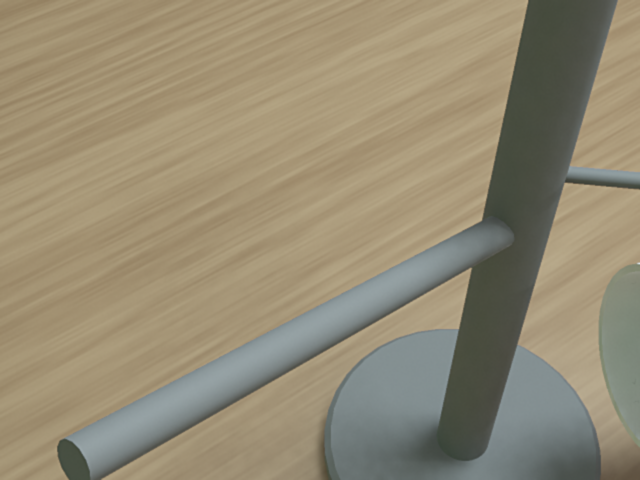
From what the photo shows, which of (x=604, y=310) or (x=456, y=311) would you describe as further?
(x=456, y=311)

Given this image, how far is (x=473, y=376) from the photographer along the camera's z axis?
1.409 feet

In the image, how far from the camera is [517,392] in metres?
0.508

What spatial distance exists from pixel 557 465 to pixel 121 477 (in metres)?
0.208

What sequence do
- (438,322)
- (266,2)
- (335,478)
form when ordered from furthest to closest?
(266,2) → (438,322) → (335,478)

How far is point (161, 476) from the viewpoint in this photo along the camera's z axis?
48.9cm

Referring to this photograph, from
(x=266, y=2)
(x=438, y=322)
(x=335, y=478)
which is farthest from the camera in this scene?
(x=266, y=2)

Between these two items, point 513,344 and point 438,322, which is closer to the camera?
point 513,344

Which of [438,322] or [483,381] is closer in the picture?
[483,381]

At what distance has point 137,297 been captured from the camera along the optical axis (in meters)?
0.559

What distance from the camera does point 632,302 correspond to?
16.35 inches

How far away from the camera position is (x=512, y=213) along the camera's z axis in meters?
0.352

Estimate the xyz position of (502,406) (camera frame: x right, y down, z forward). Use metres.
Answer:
(0.090, 0.082, 0.502)

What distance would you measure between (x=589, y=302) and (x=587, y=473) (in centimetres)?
11.5

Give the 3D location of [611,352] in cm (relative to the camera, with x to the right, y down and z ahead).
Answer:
(12.0, 4.6, 42.0)

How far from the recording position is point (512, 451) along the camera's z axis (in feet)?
1.595

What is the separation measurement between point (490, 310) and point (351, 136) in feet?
0.896

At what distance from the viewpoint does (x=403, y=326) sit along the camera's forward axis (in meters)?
0.550

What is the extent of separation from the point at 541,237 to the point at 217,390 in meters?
0.153

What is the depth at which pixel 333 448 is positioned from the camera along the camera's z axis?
485mm

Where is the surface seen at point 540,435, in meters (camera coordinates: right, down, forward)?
(0.107, 0.095, 0.492)

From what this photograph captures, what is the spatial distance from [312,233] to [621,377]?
0.736 feet

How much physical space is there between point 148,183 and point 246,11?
180 mm
